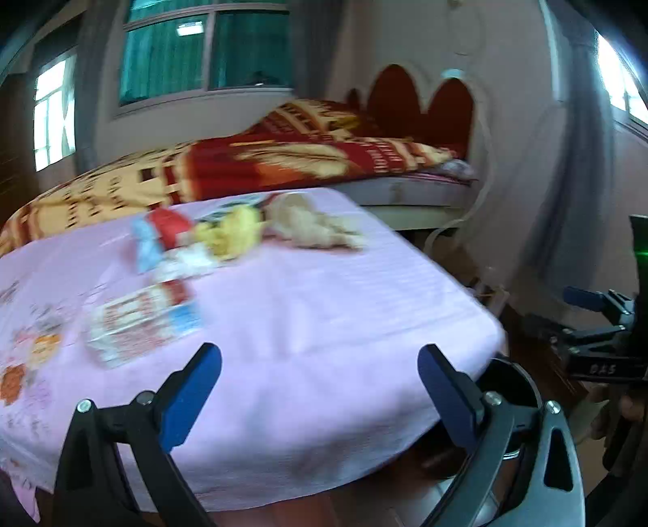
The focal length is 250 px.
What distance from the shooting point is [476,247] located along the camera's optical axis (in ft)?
3.18

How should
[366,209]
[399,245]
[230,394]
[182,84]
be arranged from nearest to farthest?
1. [230,394]
2. [399,245]
3. [366,209]
4. [182,84]

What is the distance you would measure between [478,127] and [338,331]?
1077 mm

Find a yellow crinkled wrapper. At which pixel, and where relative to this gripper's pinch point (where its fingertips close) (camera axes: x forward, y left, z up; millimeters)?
[230,231], offset (152, 103, 89)

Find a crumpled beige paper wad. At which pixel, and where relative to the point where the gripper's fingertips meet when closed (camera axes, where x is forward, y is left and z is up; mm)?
(312, 221), offset (192, 6, 108)

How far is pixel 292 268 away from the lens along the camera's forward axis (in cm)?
29.6

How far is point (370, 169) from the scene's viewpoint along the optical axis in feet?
2.20

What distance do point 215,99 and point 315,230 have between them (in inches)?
76.15

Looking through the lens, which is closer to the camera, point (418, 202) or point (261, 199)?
point (261, 199)

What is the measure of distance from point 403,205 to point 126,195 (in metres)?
0.85

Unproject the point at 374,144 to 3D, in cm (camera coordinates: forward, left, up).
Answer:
(71.7, -19.0, 43.3)

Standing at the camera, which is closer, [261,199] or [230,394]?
[230,394]

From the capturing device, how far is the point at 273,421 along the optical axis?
14.3 centimetres

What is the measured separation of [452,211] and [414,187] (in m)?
0.27

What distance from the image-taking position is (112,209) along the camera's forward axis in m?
0.46

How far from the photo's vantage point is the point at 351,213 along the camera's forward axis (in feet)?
1.52

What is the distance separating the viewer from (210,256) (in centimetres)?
27.7

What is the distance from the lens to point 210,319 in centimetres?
21.9

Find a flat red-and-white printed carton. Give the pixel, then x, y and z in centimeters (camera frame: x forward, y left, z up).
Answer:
(141, 320), at (16.8, 14.7, -3.7)

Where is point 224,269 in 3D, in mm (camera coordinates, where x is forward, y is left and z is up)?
(290, 113, 8)
